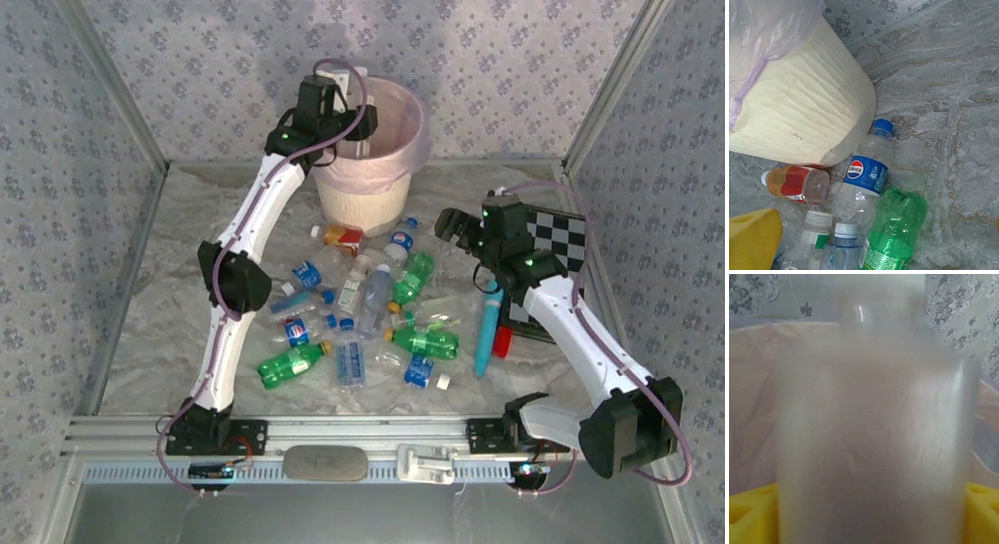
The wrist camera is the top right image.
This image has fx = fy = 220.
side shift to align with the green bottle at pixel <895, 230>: right: 9 millimetres
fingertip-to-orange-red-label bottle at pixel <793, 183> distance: 294 millimetres
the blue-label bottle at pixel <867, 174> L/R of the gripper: left
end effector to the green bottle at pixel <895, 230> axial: 113 millimetres
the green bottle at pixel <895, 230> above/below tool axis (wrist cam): down: 136 millimetres
